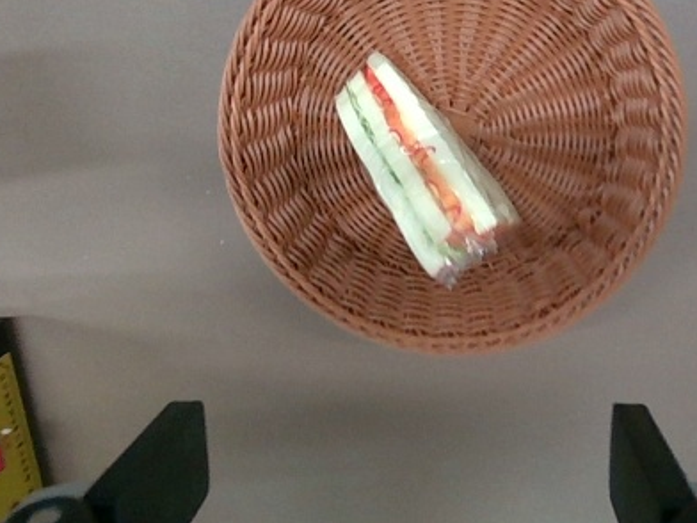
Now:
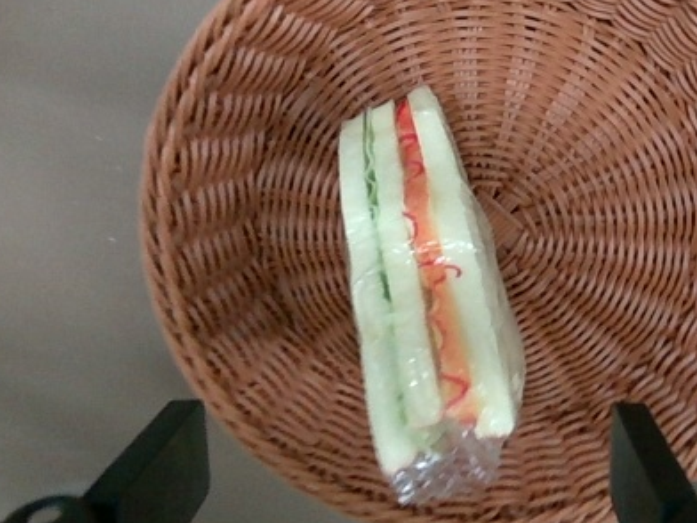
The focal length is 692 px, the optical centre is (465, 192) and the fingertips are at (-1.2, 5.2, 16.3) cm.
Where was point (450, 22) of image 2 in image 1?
[376, 5]
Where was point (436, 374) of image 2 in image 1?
[440, 210]
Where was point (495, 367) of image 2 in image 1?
[473, 191]
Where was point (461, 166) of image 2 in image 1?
[417, 91]
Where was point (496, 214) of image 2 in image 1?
[456, 116]
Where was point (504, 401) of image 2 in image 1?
[486, 207]
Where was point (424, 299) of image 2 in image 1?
[419, 173]
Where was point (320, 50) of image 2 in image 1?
[303, 58]
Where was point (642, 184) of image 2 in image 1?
[542, 58]
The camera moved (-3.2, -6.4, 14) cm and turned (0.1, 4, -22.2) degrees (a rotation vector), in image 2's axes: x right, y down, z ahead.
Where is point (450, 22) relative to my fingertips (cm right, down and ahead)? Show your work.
In image 1: (376, 5)
Lens distortion: small
Corrected for the turn = (376, 5) rotated by (-0.1, -4, 22.2) degrees = (406, -24)
Parallax in y = -24 − 22 = -46 px
Pixels from centre = -24 − 192 = -216 px
Depth = (focal length × move down − pixels from centre × move ahead) / parallax = (692 × (-6.4) − (-216) × 14) / (-46) = (-4428.8 − (-3024)) / (-46) = -1404.8 / (-46) = 30.5 cm
Right of the camera = (x − centre x) × depth / focal length = (450 − 465) × 30.5 / 692 = -0.7 cm
Down from the camera = (y − centre y) × depth / focal length = (22 − 192) × 30.5 / 692 = -7.5 cm
From the fingertips = (right, down, depth) − fingertips = (-0.7, -7.5, 30.5) − (-1.2, 5.2, 16.3) = (0.5, -12.7, 14.2) cm
Between the fingers? no
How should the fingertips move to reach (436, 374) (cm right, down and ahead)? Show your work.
In image 1: (440, 210)
Lens distortion: small
Corrected for the turn = (440, 210) rotated by (-0.1, -4, 22.2) degrees = (387, 191)
Parallax in y = 191 − 374 = -183 px
Pixels from centre = 191 − 192 = -1 px
Depth = (focal length × move down − pixels from centre × move ahead) / parallax = (692 × (-6.4) − (-1) × 14) / (-183) = (-4428.8 − (-14)) / (-183) = -4414.8 / (-183) = 24.1 cm
Right of the camera = (x − centre x) × depth / focal length = (436 − 465) × 24.1 / 692 = -1.0 cm
Down from the camera = (y − centre y) × depth / focal length = (374 − 192) × 24.1 / 692 = 6.3 cm
From the fingertips = (right, down, depth) − fingertips = (-1.0, 6.3, 24.1) − (-1.2, 5.2, 16.3) = (0.2, 1.1, 7.8) cm
Between the fingers? no
